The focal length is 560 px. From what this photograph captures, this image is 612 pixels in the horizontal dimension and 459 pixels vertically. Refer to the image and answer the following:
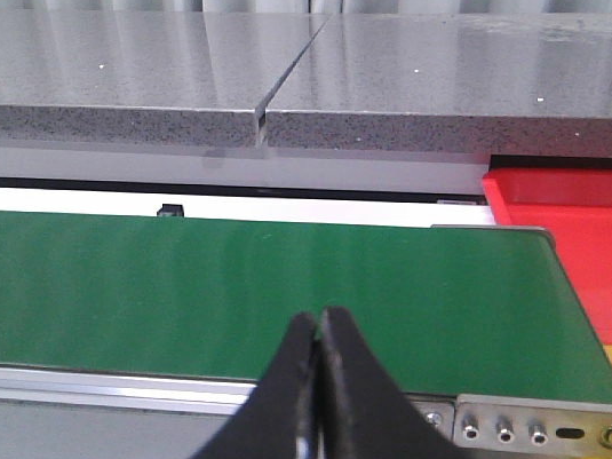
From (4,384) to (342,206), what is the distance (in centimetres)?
34.9

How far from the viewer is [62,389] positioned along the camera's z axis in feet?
0.91

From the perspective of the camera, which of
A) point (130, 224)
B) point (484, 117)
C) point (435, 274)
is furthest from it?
point (484, 117)

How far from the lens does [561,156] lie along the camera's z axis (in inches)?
20.14

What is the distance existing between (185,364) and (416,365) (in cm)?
10.9

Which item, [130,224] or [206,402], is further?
[130,224]

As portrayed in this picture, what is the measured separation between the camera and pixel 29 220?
0.40 metres

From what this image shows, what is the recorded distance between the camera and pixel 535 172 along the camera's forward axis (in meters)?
0.53

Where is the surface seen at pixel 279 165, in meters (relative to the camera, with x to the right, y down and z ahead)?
(-0.027, -0.065, 0.567)

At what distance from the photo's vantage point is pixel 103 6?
4.046ft

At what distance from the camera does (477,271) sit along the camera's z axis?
0.33 m

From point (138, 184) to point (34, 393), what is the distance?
0.35 meters

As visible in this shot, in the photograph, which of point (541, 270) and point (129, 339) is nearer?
point (129, 339)

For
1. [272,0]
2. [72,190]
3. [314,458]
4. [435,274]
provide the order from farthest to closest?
[272,0]
[72,190]
[435,274]
[314,458]

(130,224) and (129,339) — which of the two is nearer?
(129,339)

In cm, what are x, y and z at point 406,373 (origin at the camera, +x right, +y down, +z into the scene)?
(4.6, 6.6, 26.4)

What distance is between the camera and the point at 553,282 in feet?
1.06

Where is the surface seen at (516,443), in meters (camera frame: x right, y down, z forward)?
(0.091, 0.092, 0.249)

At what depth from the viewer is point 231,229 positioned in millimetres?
381

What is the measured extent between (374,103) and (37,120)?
0.33 meters

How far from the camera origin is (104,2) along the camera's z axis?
1.22m

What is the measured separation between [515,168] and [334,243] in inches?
10.13
